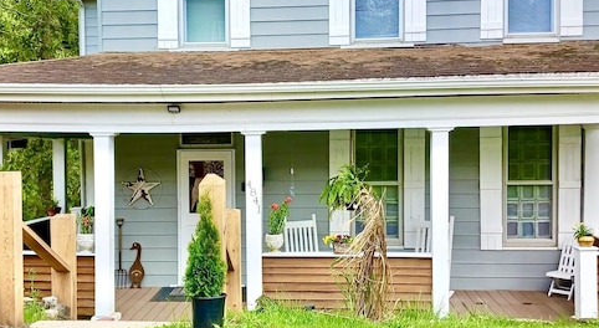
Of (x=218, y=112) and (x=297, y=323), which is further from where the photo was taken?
(x=218, y=112)

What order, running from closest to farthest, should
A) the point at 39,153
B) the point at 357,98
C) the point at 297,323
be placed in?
the point at 297,323 < the point at 357,98 < the point at 39,153

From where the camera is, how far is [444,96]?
645 cm

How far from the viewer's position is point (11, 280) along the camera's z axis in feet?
16.9

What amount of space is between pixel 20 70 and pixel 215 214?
13.9 ft

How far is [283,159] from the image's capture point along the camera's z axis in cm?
842

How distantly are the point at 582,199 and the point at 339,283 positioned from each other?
12.2ft

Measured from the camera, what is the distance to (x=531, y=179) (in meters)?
7.95

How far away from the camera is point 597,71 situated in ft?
20.3

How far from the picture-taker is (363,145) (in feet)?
27.3

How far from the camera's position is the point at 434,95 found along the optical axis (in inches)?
252

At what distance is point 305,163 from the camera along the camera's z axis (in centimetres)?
836

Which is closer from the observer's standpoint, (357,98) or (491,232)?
(357,98)

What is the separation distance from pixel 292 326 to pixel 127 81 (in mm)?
3584

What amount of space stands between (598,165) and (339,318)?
14.8ft

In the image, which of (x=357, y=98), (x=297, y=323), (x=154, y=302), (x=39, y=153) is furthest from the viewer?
(x=39, y=153)

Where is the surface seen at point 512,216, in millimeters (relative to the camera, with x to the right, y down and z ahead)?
(3015, 747, 7963)

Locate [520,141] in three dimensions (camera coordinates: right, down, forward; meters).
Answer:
(3.12, -0.32, 8.00)

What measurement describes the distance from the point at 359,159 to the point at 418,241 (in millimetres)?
1450

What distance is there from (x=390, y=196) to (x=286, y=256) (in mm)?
2094

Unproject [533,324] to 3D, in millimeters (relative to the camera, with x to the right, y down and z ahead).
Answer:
(2434, 1672, 5815)

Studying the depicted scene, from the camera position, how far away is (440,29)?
8.27 metres

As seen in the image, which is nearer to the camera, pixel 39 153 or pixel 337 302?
pixel 337 302
